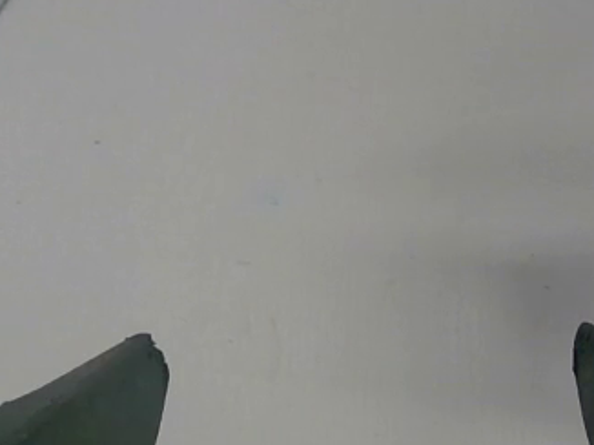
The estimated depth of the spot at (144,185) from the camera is 43 cm.
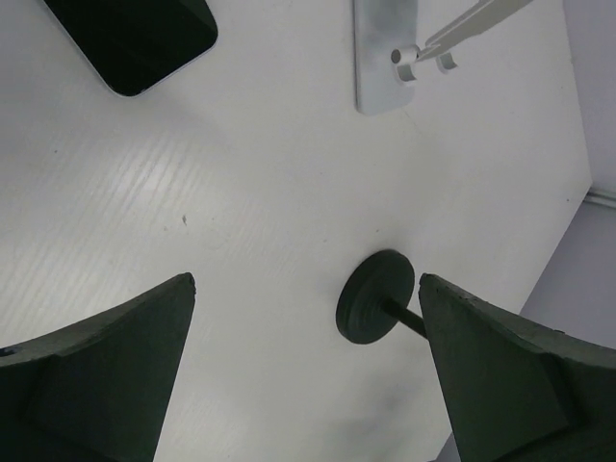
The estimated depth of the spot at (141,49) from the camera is 19 cm.
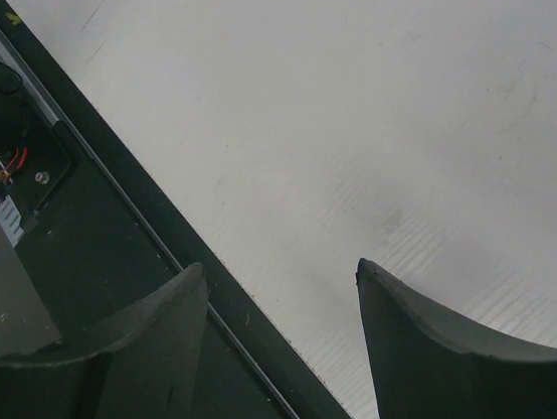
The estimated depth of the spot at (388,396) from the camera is 10 cm.
